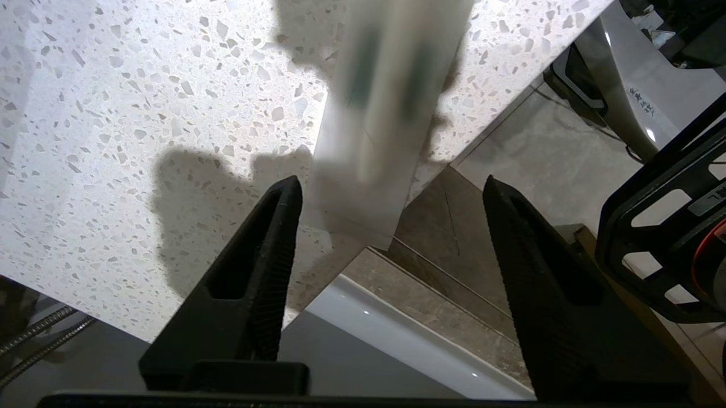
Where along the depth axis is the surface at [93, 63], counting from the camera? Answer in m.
0.136

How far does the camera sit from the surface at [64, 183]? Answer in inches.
6.5

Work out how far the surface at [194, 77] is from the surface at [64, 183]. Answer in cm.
8.6

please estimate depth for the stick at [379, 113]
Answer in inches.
5.4

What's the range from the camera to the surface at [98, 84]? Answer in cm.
14.0

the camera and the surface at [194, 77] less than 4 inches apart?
No.

